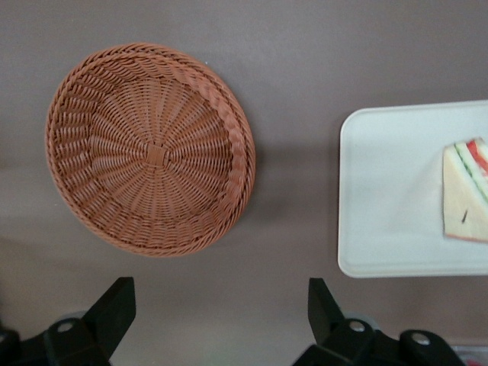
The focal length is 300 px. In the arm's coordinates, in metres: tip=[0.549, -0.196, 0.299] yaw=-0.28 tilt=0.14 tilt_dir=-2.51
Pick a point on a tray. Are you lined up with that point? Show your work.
Tray: at (381, 229)
Spot straight below the gripper: (250, 177)
Gap right in the picture: about 0.201 m
Gap up in the picture: about -0.096 m
Picture right, in the arm's axes = (cos(yaw), sin(yaw)) = (cos(-0.28), sin(-0.28)) = (0.961, -0.276)
Picture up, in the arm's axes = (-sin(yaw), cos(yaw)) = (0.276, 0.961)
Move = gap right * picture right + gap up * picture up = 0.201 * (0.961, -0.276) + (-0.096) * (0.276, 0.961) = (0.167, -0.148) m
Target = tip + move = (0.549, -0.196) + (0.167, -0.148) = (0.716, -0.344) m
Length of the move = sqrt(0.167^2 + (-0.148)^2) = 0.223 m
Lined up (within 0.02 m)? 0.223 >= 0.02, so no
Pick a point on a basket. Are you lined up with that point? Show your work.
Basket: at (148, 149)
Spot straight below the gripper: (250, 177)
Gap right in the picture: about -0.156 m
Gap up in the picture: about 0.031 m
Picture right, in the arm's axes = (cos(yaw), sin(yaw)) = (cos(-0.28), sin(-0.28)) = (0.961, -0.276)
Picture up, in the arm's axes = (-sin(yaw), cos(yaw)) = (0.276, 0.961)
Move = gap right * picture right + gap up * picture up = -0.156 * (0.961, -0.276) + 0.031 * (0.276, 0.961) = (-0.141, 0.073) m
Target = tip + move = (0.549, -0.196) + (-0.141, 0.073) = (0.408, -0.123) m
Length of the move = sqrt((-0.141)^2 + 0.073^2) = 0.159 m
Lined up (within 0.02 m)? 0.159 >= 0.02, so no
